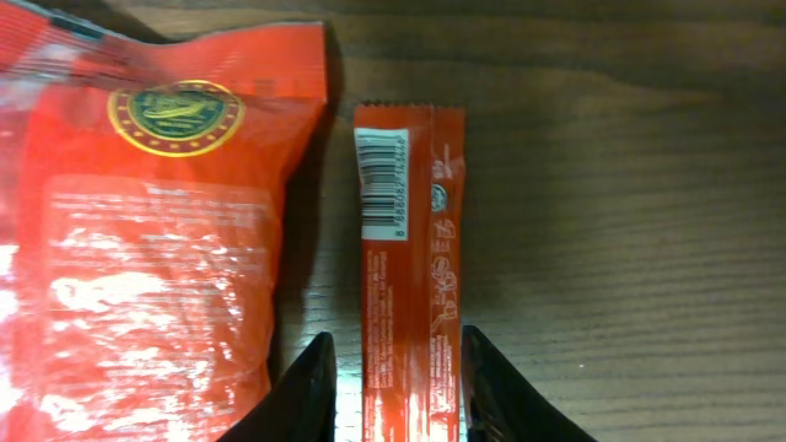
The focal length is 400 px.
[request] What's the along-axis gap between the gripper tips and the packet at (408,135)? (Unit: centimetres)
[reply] 4 centimetres
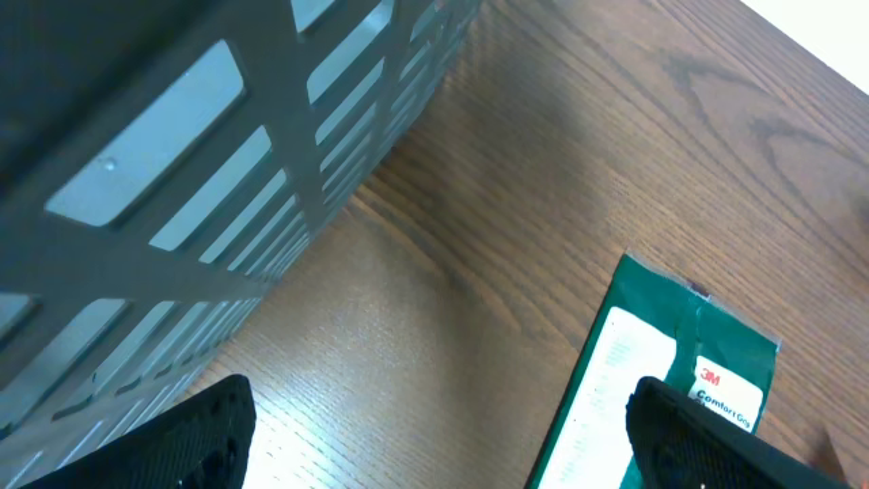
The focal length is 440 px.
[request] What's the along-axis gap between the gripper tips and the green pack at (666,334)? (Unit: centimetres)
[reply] 18 centimetres
